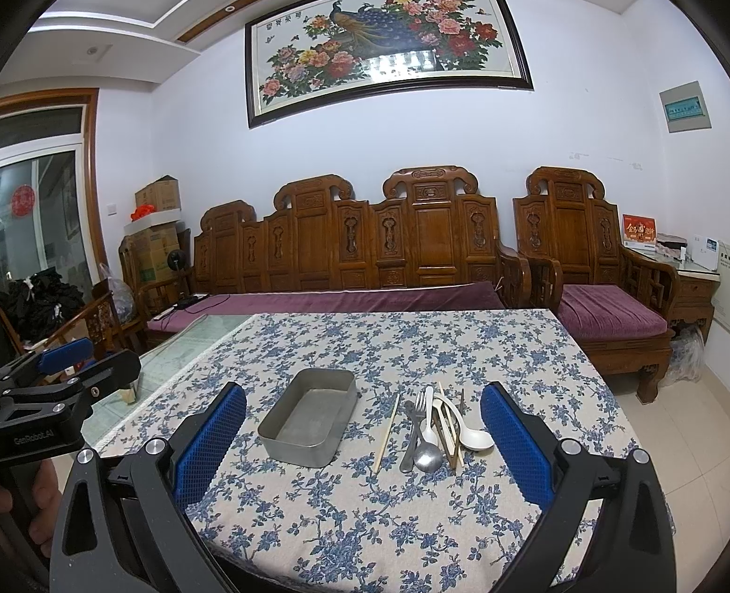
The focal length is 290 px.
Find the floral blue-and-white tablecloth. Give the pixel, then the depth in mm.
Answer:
(412, 519), 287 mm

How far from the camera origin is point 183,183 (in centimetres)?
191.5

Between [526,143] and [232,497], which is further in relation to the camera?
[526,143]

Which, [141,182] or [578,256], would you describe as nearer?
[578,256]

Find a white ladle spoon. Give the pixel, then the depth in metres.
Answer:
(468, 434), 0.399 metres

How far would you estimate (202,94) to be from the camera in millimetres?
1612

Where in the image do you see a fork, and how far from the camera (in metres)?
[420, 409], 0.496 metres

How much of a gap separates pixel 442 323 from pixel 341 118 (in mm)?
1375

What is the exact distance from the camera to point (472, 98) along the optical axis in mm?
1269

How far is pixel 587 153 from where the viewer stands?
114.8 centimetres

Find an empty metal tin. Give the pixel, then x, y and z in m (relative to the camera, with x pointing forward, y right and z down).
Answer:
(309, 422), at (0.491, -0.103, 0.232)

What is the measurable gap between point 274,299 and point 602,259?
74.76 inches

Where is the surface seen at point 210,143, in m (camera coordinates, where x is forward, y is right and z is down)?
(1.740, -1.168, -1.174)

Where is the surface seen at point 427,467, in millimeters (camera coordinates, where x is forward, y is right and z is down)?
(367, 94, 253)

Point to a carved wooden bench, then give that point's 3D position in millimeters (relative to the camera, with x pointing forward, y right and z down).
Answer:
(365, 242), at (1606, 3, -303)

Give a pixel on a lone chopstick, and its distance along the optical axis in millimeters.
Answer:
(387,434), 446 millimeters

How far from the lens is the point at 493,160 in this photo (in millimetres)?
1352

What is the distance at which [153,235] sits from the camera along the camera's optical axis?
1.67 metres

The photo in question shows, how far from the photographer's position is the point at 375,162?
5.031 feet

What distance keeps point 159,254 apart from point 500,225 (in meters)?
2.29

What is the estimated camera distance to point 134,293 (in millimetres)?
1597

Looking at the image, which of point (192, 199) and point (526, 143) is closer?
point (526, 143)

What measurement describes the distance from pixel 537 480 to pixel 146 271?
2.35m
